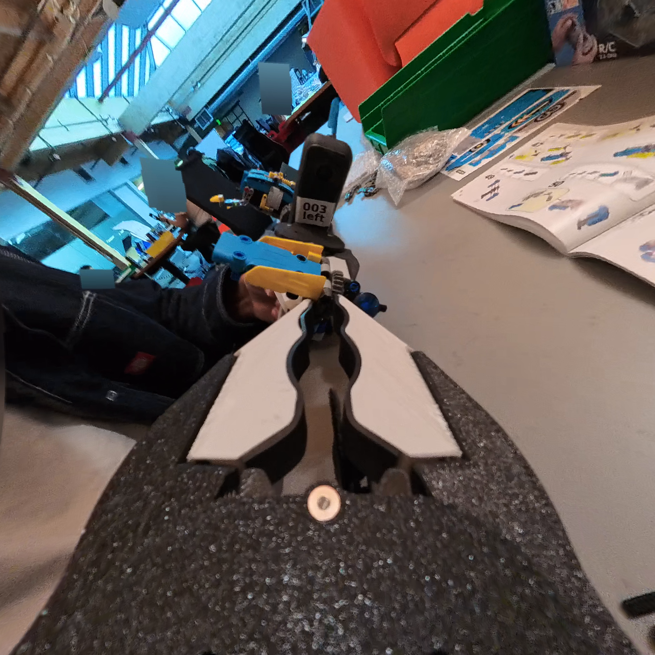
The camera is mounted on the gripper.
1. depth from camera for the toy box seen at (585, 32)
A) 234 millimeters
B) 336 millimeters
B) 336 millimeters
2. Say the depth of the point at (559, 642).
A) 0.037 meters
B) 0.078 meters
A) 0.037 meters
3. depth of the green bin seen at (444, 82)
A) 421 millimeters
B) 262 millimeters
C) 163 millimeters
A) 421 millimeters
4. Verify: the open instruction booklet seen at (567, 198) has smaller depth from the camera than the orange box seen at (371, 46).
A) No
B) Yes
B) Yes
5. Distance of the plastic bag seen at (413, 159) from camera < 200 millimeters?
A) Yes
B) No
B) No
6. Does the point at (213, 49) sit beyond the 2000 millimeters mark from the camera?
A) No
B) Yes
B) Yes
